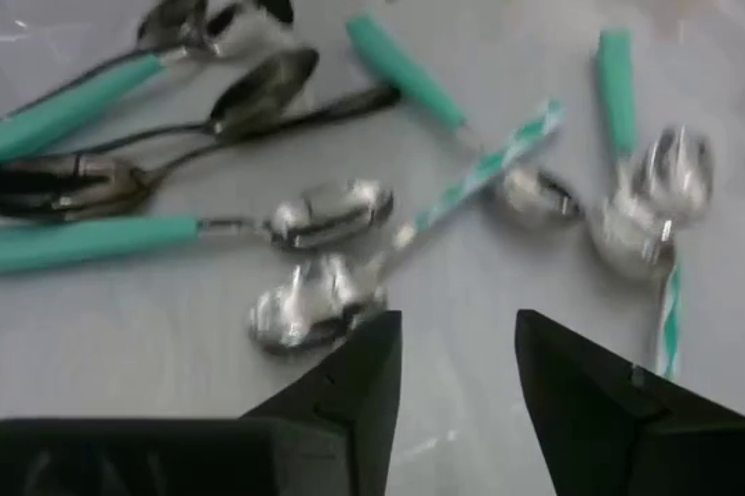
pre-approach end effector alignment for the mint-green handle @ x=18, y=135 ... 195 millimetres to the left, 33 millimetres up
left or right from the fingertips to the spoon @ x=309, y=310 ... left
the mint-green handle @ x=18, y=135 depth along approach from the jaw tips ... 116 millimetres
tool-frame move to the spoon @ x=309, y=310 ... 48 millimetres to the left, 21 millimetres down, 48 millimetres forward
